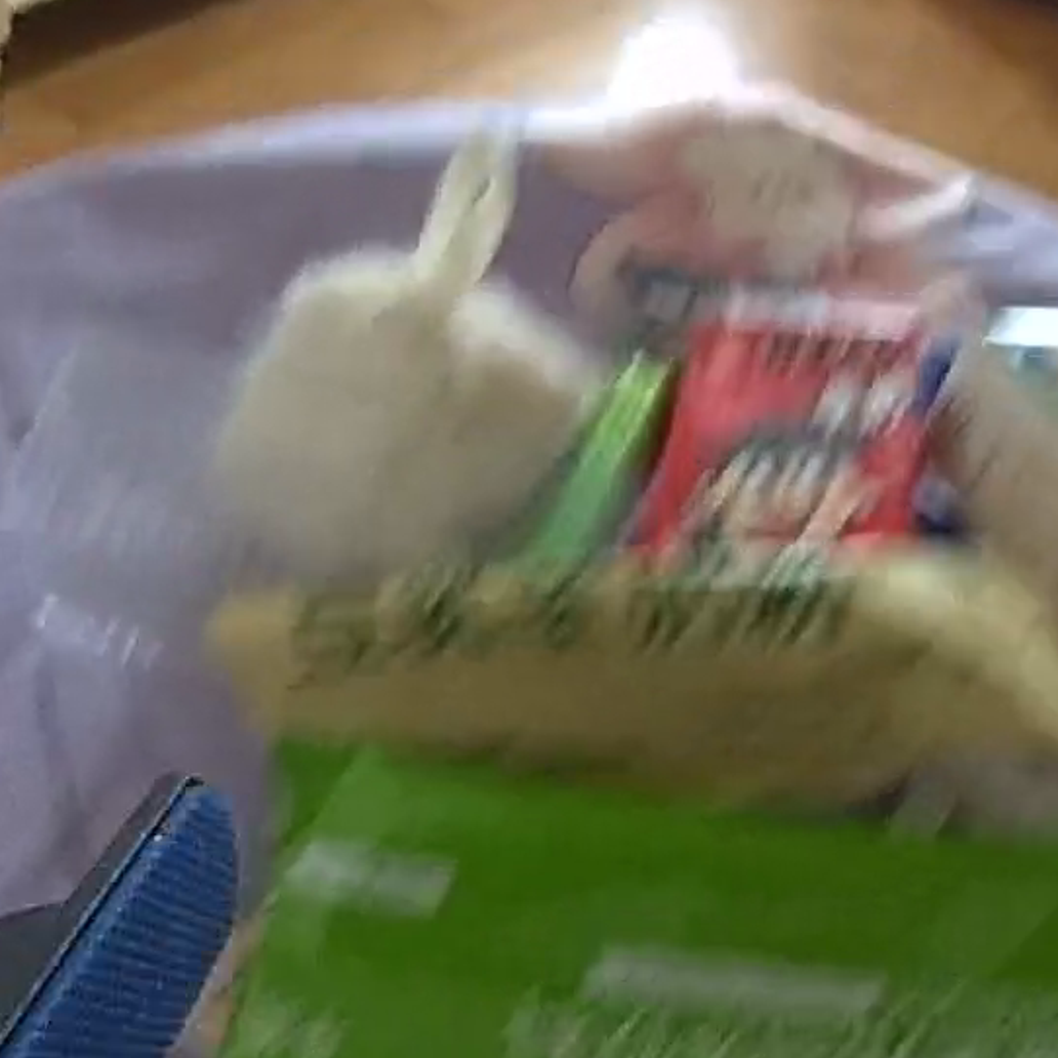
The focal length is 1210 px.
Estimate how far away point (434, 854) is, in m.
0.166
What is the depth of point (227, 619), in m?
0.174
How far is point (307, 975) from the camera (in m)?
0.157
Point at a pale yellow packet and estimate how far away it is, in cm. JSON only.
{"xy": [633, 652], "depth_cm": 16.7}
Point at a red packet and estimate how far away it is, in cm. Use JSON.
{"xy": [785, 442], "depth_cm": 23.1}
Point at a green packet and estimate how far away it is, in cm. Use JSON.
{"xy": [690, 986], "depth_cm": 16.2}
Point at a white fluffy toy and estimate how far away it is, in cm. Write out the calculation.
Pixel: (379, 399)
Edge pixels: (316, 263), (519, 523)
Span in the image = sqrt((519 - 316)**2 + (523 - 263)**2) = 330 px
True span ~ 6.2 cm
Distance = focal length * true span / span in the image = 1210 * 6.2 / 330 = 22.7 cm
